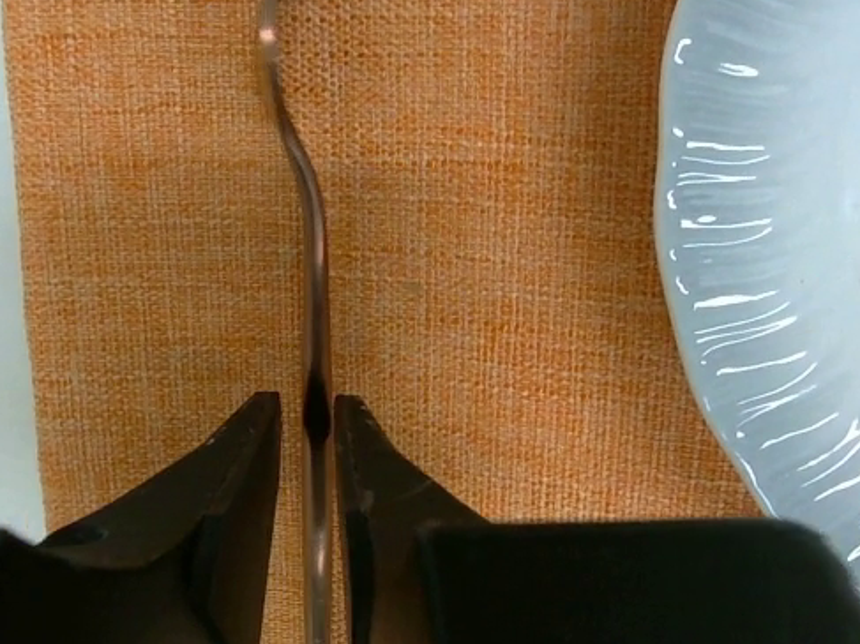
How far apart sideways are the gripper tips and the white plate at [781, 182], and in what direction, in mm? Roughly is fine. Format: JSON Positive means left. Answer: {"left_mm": -74}
